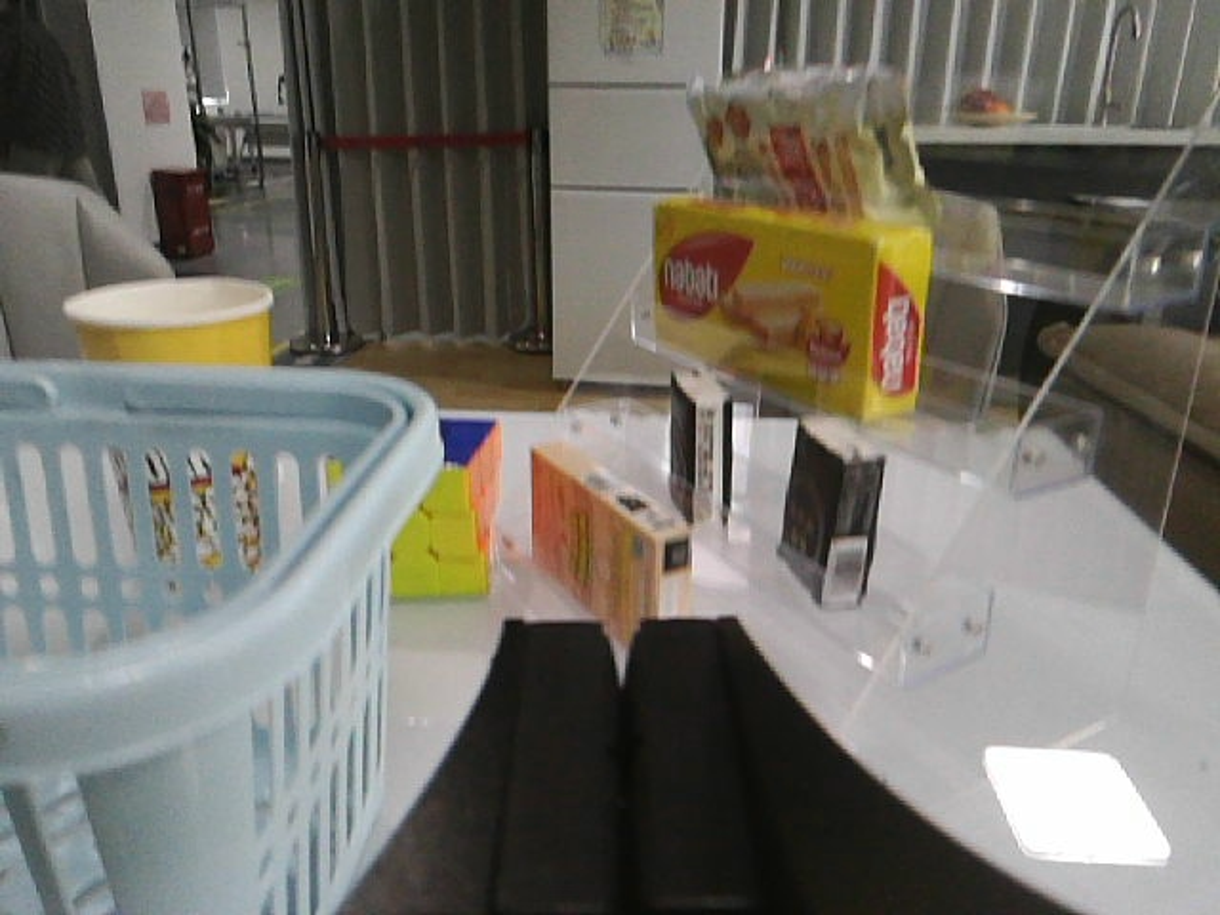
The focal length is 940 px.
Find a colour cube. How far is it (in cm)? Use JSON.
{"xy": [448, 511], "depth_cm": 57.6}
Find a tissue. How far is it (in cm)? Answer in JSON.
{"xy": [833, 511], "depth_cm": 43.1}
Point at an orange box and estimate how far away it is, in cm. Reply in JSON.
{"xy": [607, 536], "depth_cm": 53.7}
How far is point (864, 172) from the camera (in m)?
0.499
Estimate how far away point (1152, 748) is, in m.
0.469
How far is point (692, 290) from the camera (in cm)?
57.7
